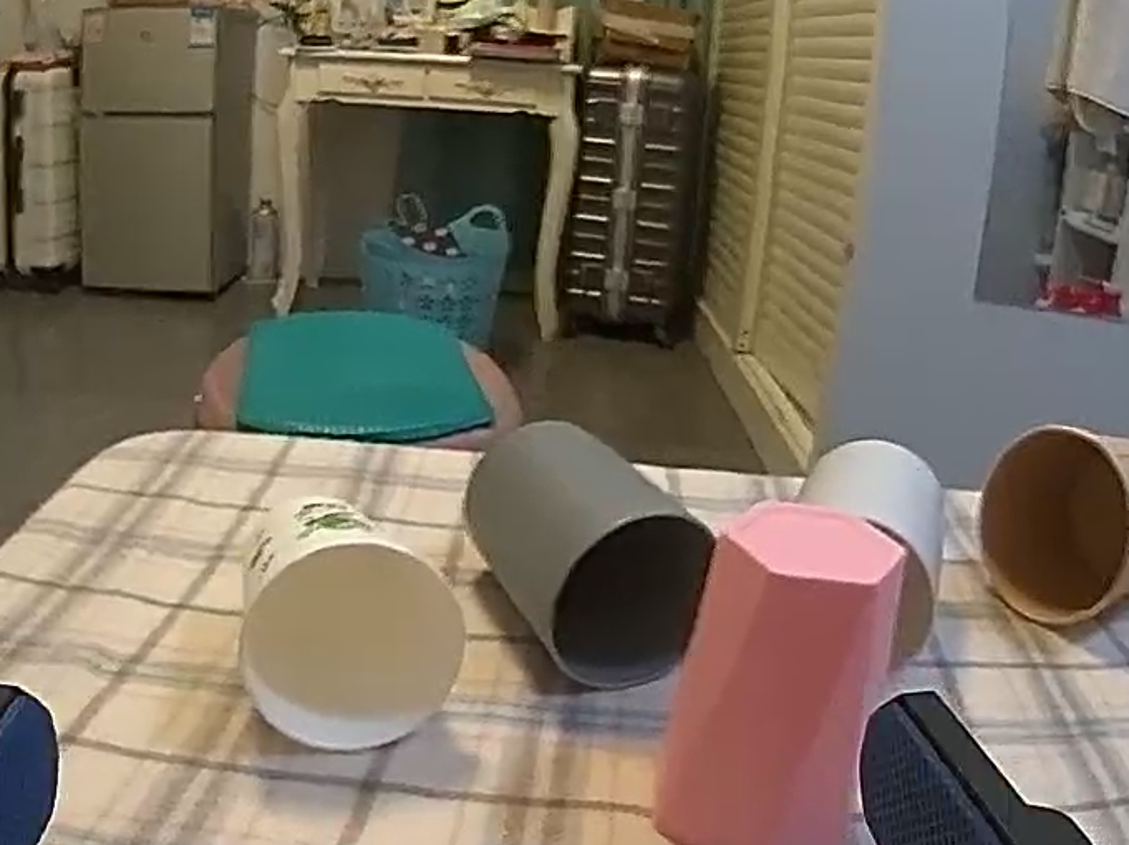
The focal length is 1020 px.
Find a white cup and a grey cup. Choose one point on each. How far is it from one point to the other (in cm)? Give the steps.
White cup: at (348, 620), depth ≈ 31.1 cm
Grey cup: at (579, 537), depth ≈ 34.1 cm
Difference in the image plane ≈ 7.8 cm
Depth difference = 34.1 − 31.1 = 3.0 cm
Distance = √(difference in the image plane² + depth difference²) = √(7.8² + 3.0²) = 8.4 cm
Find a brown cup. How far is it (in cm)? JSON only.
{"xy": [1086, 516], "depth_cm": 45.0}
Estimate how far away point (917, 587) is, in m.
0.34
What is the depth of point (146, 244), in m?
2.75
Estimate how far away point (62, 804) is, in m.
0.28
